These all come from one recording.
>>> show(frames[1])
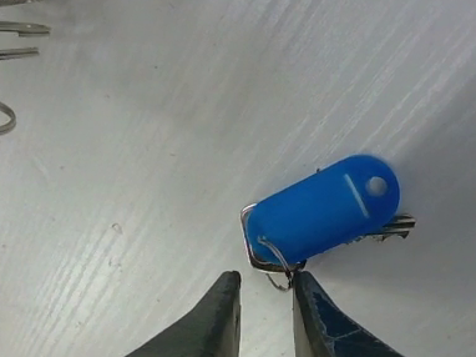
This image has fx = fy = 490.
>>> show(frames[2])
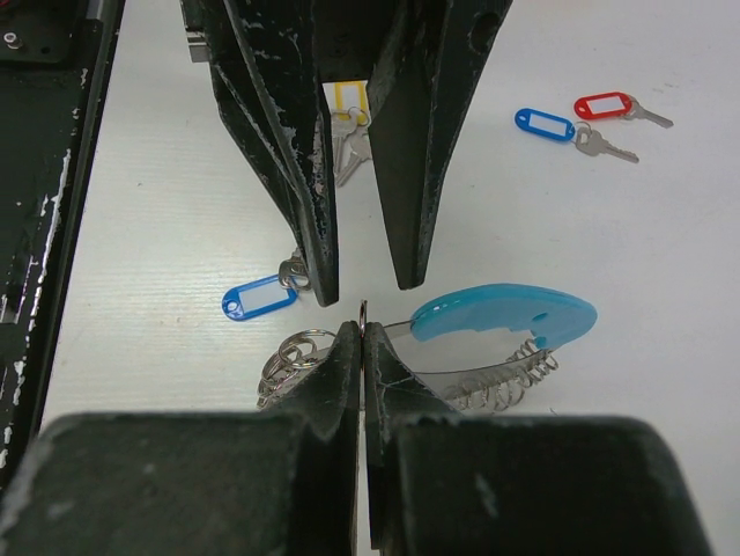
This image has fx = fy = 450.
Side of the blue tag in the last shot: left.
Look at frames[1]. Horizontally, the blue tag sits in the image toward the right.
